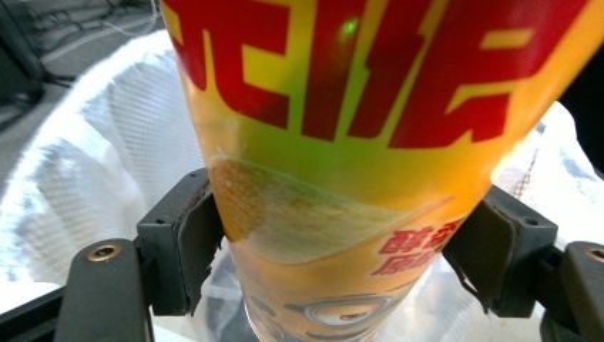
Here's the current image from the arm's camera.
The depth of the can at pixel (356, 143) is four centimetres.
The camera is separated from the surface at (54, 46) by one hundred fifty-six centimetres.
The actual distance between the surface at (54, 46) and the can at pixel (356, 143) is close to two hundred seven centimetres.
